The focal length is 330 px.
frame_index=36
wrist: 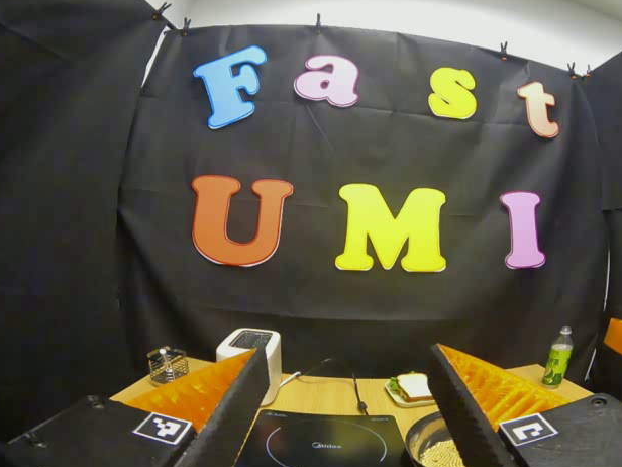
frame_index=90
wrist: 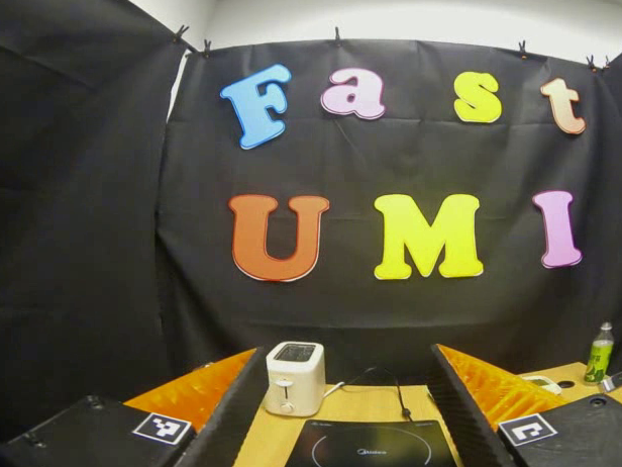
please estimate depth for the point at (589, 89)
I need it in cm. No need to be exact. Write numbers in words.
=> eighty-three centimetres
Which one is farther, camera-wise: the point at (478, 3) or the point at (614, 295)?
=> the point at (478, 3)
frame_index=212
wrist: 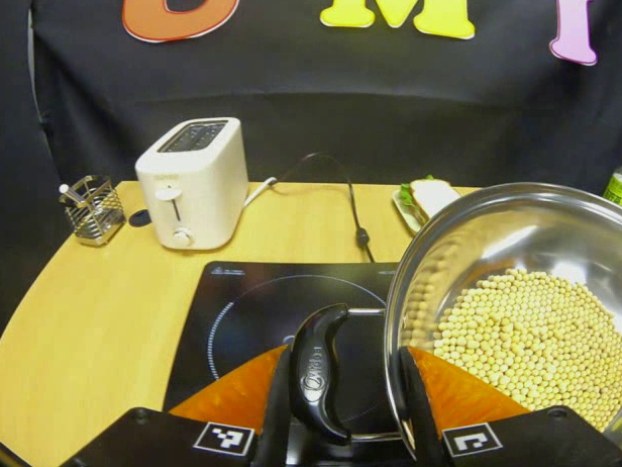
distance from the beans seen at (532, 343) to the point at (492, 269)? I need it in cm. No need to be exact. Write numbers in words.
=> seven centimetres
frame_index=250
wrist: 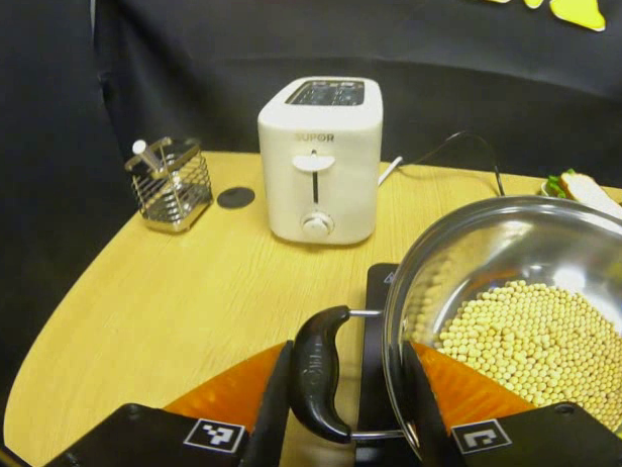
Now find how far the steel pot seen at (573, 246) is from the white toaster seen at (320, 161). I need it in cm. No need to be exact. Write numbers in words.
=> twenty-three centimetres
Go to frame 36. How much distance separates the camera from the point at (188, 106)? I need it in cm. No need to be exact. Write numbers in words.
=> one hundred four centimetres
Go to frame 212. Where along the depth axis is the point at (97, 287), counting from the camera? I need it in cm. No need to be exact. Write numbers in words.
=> thirty-nine centimetres
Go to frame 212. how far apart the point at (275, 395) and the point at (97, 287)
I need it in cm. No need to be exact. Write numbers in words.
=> forty-two centimetres
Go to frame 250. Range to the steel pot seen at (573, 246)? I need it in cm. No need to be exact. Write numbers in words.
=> nineteen centimetres
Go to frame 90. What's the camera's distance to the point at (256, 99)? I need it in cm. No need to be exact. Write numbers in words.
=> one hundred twelve centimetres
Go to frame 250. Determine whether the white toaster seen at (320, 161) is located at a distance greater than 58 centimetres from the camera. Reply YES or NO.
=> NO
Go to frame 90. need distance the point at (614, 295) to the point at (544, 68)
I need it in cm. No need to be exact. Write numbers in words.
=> one hundred seven centimetres
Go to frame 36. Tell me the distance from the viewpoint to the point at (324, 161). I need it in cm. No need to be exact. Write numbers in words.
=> one hundred one centimetres
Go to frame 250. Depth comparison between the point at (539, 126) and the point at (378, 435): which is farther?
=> the point at (539, 126)
